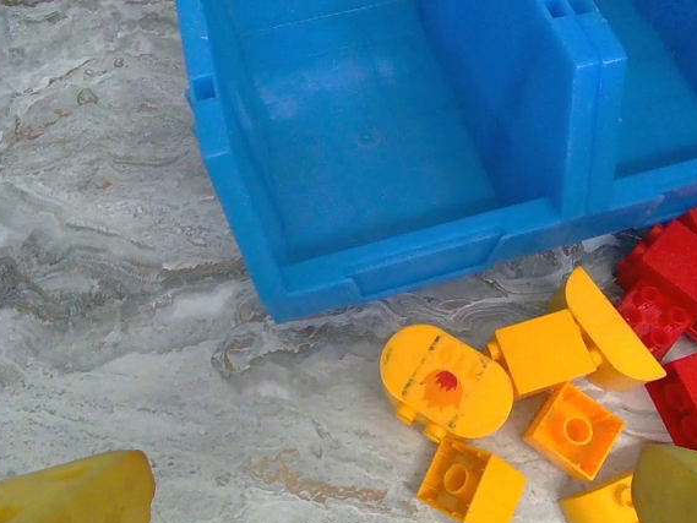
Which sideways direction, as seen in the image, moves the gripper away from the orange-yellow bricks?
=> Left.
Does a 9.2 centimeters forward stroke of the gripper leave the fingertips short of the orange-yellow bricks? (Y/N)
=> Y.
